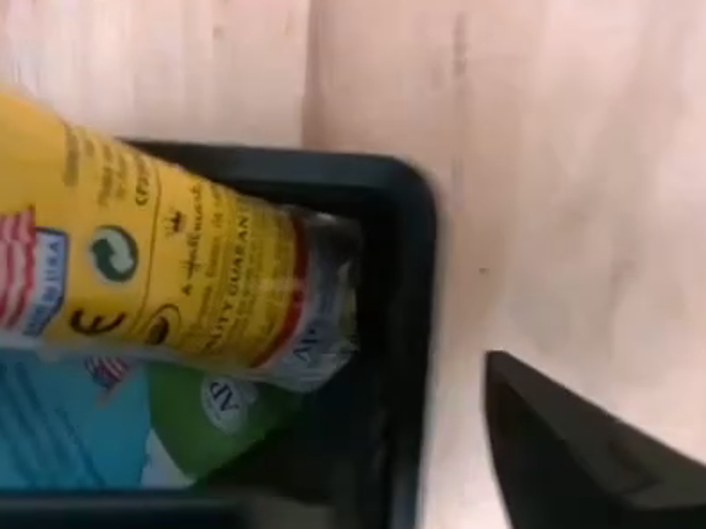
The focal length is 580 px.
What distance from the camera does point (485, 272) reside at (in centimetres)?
12.2

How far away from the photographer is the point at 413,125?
0.119 metres

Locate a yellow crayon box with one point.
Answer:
(113, 238)

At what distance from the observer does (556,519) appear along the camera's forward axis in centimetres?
7.1

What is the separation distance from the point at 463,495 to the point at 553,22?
10.5 centimetres

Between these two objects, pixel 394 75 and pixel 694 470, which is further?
pixel 394 75

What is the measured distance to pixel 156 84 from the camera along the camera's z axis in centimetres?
12.7

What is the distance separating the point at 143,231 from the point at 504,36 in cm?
7.8

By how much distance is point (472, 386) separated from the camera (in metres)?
0.128

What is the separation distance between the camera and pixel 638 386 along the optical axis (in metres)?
0.121

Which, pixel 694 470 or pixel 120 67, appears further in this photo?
pixel 120 67

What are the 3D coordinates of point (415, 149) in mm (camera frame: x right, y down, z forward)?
(13, -24, 119)

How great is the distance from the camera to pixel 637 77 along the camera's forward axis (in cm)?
10.8

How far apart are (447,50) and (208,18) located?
50 millimetres

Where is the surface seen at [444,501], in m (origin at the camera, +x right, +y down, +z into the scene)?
(0.022, 0.057, 0.135)

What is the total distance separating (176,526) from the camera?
0.116 ft
